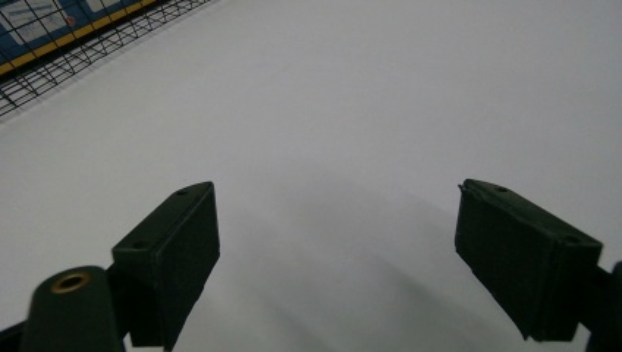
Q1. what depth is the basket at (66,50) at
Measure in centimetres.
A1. 24.2

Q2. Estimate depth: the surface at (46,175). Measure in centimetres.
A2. 16.5

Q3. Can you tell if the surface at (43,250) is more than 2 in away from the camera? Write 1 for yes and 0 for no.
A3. 1

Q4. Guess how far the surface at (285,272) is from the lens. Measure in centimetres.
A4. 12.8

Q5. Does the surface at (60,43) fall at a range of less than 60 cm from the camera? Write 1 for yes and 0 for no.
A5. 1

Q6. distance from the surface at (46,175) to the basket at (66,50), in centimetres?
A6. 13.2

